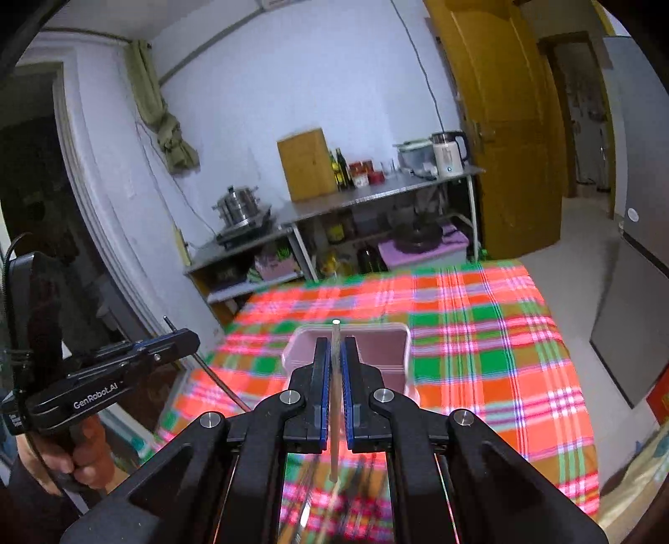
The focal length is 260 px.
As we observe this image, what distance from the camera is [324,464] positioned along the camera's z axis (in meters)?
0.29

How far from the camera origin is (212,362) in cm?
54.2

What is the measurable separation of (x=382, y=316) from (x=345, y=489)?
13.12 inches

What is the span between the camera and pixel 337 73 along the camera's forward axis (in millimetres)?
1253

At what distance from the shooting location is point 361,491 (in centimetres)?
24.3

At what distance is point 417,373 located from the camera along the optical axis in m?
0.37

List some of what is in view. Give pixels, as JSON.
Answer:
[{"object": "clear rectangular plastic box", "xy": [376, 347]}, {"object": "pale chopstick", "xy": [335, 331]}]

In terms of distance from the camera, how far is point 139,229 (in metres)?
1.08

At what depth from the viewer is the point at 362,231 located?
1.67 m

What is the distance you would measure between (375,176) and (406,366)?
146.0 centimetres

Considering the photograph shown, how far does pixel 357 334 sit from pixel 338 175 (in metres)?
1.45

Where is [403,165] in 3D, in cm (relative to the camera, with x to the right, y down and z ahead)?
(46.9, -75.8, 153.8)

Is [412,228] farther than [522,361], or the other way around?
[412,228]

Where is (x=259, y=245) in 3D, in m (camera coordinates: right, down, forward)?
(-0.429, -0.209, 1.470)

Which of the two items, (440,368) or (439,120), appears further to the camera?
(439,120)

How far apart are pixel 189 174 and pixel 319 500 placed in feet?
6.42

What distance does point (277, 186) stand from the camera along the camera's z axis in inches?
64.54

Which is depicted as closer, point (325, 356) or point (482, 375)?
point (325, 356)
